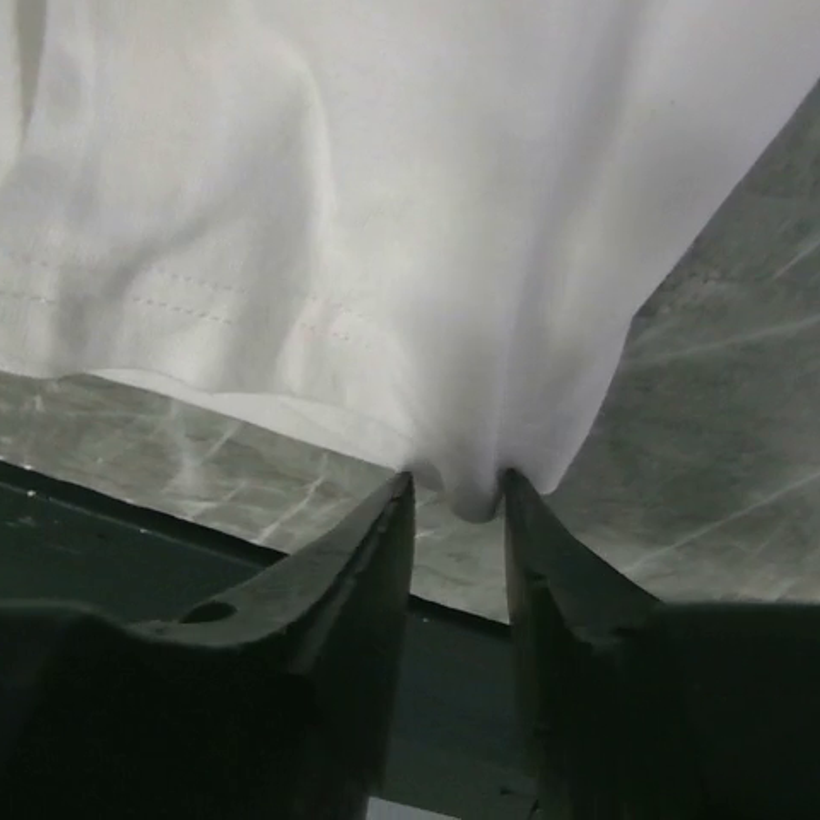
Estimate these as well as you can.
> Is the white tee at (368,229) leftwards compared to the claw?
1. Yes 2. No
1
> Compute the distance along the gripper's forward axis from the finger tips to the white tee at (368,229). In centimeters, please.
1.1 centimeters
